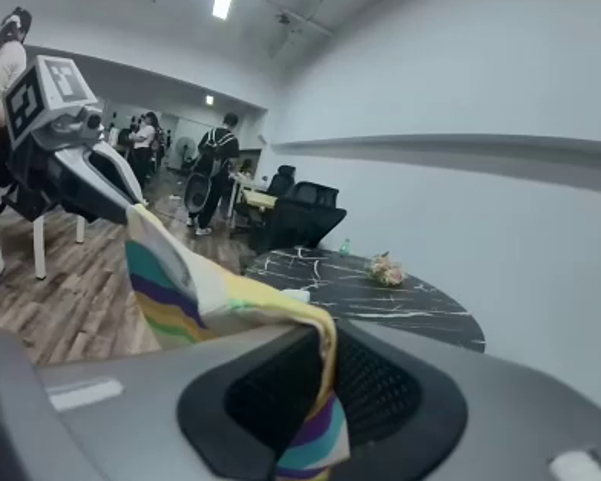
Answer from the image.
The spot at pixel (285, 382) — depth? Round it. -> 0.09 m
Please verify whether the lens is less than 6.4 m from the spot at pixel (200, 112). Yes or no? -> yes
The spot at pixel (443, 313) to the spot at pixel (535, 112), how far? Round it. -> 0.93 m
